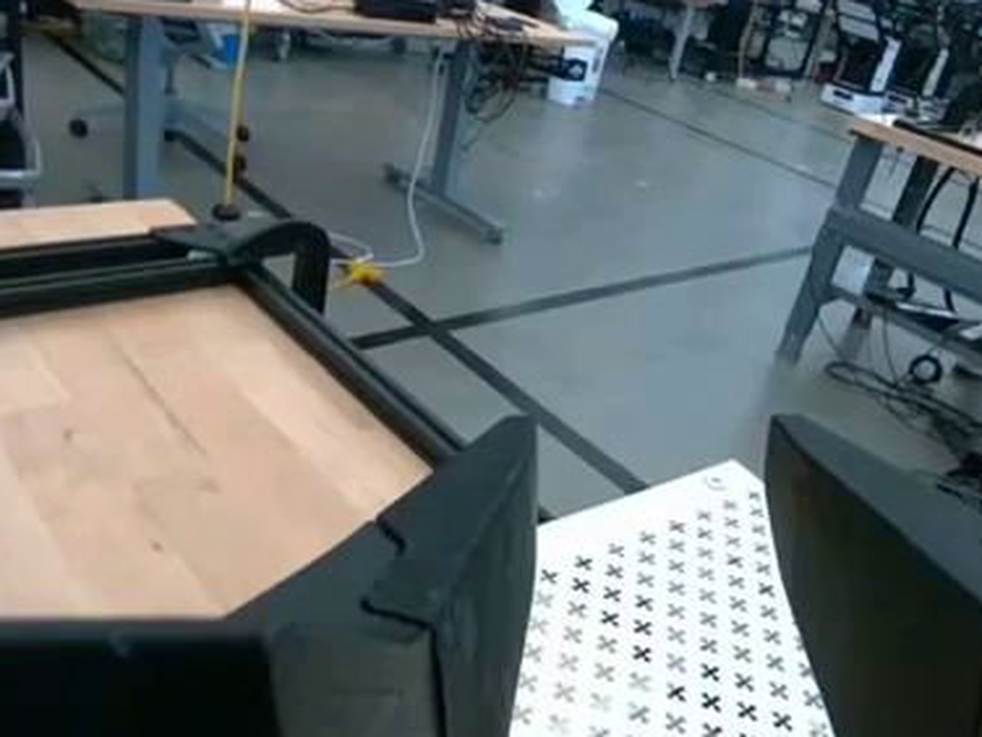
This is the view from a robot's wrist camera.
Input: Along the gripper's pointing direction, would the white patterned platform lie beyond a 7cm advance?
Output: yep
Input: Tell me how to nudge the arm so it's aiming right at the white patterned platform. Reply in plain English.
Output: Adjust 2.2cm right and 14.6cm down.
